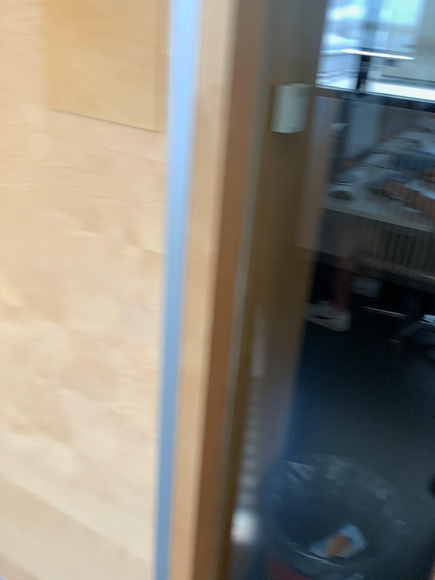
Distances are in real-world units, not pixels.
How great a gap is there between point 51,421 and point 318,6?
993mm

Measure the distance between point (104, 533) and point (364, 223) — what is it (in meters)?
1.93

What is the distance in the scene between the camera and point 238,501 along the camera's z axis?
160cm

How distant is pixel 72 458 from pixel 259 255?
1.93 feet

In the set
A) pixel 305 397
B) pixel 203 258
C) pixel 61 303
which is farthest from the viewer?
pixel 305 397

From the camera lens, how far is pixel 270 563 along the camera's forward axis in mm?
1703

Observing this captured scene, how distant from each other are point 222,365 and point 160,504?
12.1 inches

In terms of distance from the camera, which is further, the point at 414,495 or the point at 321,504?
the point at 414,495

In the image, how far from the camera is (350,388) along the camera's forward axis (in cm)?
260

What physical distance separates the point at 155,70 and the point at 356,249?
7.32ft

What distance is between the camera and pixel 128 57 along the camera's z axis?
782 millimetres

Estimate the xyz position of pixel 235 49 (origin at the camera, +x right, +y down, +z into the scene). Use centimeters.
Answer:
(2, -33, 76)

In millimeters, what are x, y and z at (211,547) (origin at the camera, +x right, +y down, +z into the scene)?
(-12, 527, 1190)

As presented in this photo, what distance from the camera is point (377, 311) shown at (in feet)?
10.1

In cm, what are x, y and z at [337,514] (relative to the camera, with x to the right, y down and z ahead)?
(34, 64, 164)

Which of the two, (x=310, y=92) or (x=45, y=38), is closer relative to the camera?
(x=45, y=38)

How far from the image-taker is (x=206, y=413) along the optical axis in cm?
103

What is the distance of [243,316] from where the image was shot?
126 centimetres

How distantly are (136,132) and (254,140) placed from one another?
29 centimetres

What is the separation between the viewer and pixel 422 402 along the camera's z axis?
2.54 meters

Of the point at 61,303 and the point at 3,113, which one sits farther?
the point at 61,303

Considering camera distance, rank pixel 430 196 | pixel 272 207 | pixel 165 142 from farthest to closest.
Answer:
pixel 430 196
pixel 272 207
pixel 165 142

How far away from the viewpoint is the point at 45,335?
1107 mm
